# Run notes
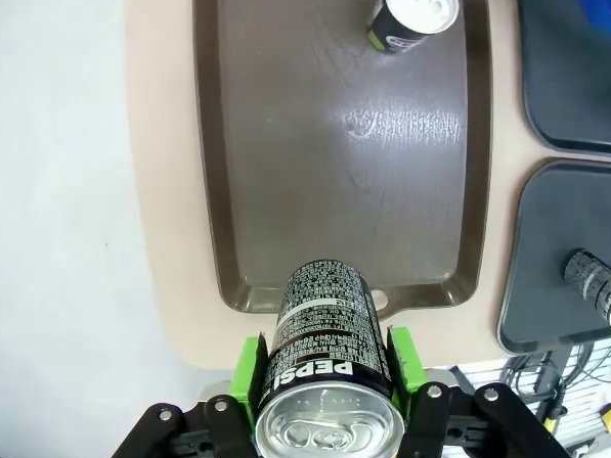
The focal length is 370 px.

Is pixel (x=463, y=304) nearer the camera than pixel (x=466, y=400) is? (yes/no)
no

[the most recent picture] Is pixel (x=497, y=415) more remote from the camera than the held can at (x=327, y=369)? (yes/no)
no

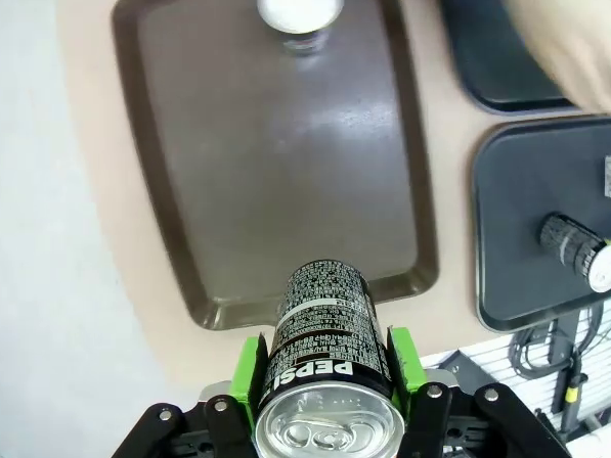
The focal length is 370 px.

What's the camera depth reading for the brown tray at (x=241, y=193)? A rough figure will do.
386 mm

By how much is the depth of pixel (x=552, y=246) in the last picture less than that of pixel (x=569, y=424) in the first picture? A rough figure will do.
345 mm

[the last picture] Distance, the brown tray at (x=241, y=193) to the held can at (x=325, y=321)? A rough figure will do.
250 mm

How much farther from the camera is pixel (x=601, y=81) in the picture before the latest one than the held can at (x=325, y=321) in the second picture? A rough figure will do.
156 mm

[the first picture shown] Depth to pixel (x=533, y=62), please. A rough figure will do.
320 mm

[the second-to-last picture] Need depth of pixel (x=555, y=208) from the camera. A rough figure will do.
373 mm

